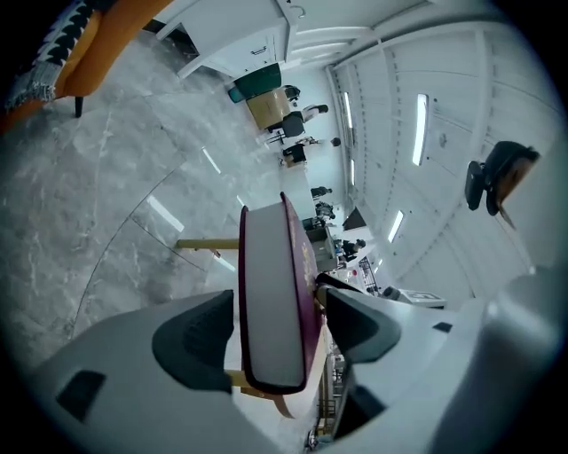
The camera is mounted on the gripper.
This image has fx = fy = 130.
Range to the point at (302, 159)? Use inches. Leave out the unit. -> 124.5
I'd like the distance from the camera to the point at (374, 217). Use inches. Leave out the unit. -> 170.6
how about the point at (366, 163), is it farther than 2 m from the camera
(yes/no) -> Yes
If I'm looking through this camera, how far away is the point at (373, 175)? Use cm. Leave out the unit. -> 383.1
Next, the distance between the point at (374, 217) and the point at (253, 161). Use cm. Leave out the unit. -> 474.1
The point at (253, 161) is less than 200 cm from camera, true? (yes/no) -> Yes
